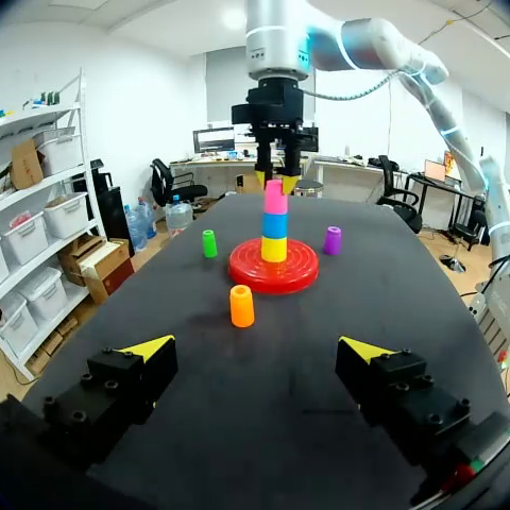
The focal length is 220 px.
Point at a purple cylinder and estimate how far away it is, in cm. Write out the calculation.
Pixel: (332, 243)
Edges: (332, 226), (332, 254)
Size in pixels = 254 - 226 = 28 px
Actual size ~ 6.1 cm
Distance from the camera = focal length * actual size / size in pixels = 220 * 6.1 / 28 = 47.9 cm
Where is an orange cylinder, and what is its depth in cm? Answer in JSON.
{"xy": [242, 313], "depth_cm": 29.1}
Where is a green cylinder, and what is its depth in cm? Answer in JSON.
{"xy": [207, 236], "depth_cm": 46.7}
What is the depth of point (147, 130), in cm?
217.8
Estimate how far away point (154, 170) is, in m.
2.353
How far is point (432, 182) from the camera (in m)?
1.938
